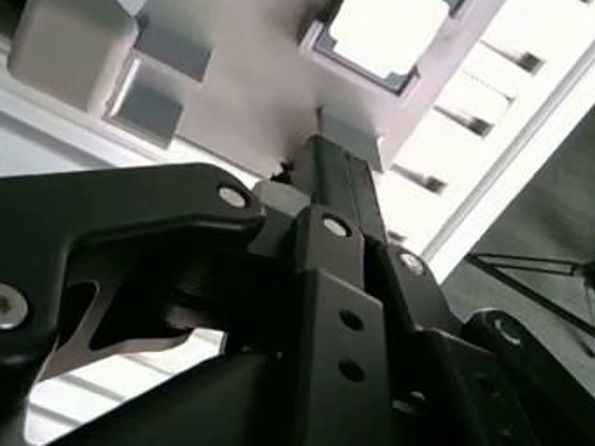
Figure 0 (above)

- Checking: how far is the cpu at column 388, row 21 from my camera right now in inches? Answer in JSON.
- {"result_in": 12.1}
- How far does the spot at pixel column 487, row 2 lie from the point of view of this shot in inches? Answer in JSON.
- {"result_in": 12.5}
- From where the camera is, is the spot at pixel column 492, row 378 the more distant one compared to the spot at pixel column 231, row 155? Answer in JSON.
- {"result": false}
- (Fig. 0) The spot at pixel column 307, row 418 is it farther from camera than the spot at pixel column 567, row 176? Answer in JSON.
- {"result": false}
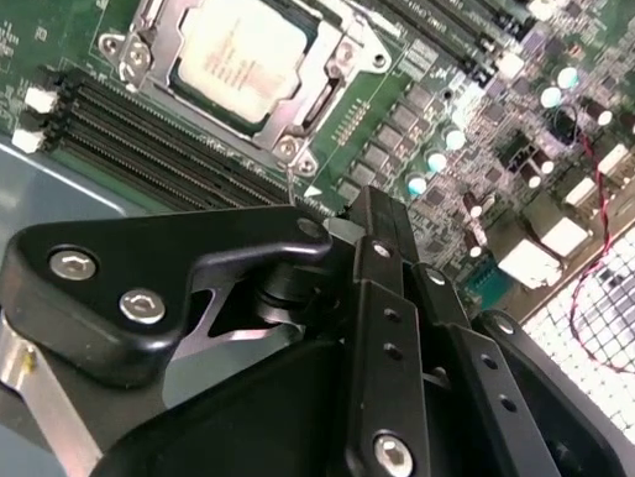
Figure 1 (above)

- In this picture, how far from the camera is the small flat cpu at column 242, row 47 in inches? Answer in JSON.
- {"result_in": 7.6}
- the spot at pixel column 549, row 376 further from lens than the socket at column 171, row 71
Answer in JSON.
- {"result": false}
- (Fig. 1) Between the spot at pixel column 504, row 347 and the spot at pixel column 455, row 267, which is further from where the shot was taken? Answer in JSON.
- {"result": "spot at pixel column 455, row 267"}
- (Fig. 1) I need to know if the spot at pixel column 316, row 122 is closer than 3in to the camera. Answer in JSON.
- {"result": false}
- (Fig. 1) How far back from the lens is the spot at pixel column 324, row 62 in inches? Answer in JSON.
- {"result_in": 7.7}
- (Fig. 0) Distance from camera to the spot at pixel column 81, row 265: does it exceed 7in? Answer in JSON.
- {"result": false}
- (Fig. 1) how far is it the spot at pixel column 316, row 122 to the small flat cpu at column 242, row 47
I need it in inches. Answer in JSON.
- {"result_in": 1.6}
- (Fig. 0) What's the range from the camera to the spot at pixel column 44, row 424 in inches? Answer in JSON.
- {"result_in": 18.7}
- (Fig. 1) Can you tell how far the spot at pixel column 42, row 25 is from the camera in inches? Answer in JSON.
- {"result_in": 7.9}
